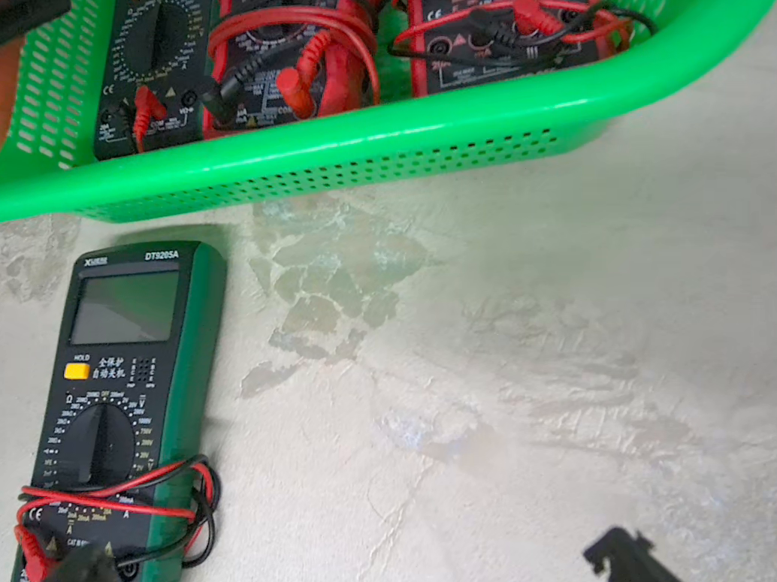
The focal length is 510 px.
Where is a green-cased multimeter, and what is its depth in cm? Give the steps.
Position in the image: (148, 293)
Edge pixels: (46, 409), (198, 443)
Size in pixels = sqrt((198 - 46)**2 + (443 - 409)**2) = 156 px
Real size ~ 8.3 cm
Distance = focal length * real size / size in pixels = 510 * 8.3 / 156 = 27.1 cm
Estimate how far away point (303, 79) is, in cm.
21.6
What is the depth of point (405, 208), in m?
0.264
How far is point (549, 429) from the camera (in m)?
0.218
